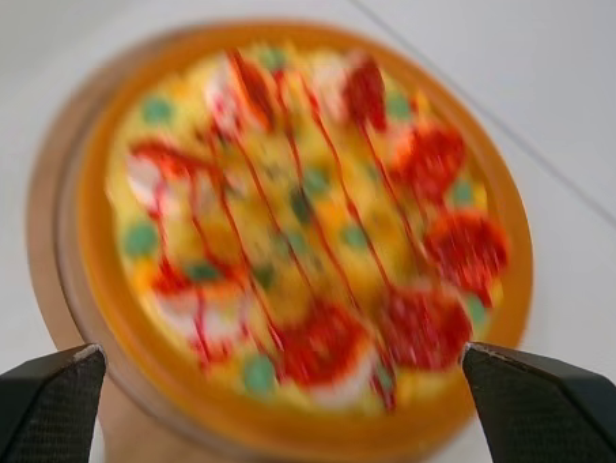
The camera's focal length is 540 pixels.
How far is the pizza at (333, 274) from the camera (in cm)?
18.0
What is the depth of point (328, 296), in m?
0.168
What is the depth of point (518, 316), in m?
0.184
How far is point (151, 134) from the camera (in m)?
0.174
